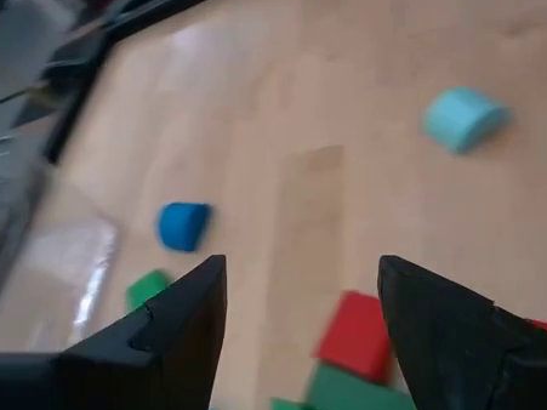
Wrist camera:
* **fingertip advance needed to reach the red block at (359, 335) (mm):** 55
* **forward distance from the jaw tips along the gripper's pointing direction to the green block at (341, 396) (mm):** 42
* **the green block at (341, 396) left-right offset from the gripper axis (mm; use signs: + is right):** 24
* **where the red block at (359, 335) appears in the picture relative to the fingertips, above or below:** below
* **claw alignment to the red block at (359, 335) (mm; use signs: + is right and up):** 34, -61
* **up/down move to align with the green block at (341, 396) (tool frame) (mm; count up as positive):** -84
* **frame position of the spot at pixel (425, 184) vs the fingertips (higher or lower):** higher
